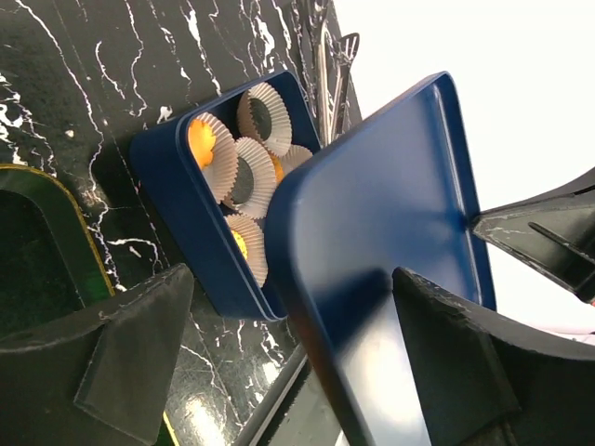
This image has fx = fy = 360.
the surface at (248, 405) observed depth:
35.0 cm
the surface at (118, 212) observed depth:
25.3 cm
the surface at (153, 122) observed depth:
28.5 cm
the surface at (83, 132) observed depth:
23.7 cm
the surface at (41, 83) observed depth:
21.8 cm
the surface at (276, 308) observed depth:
33.0 cm
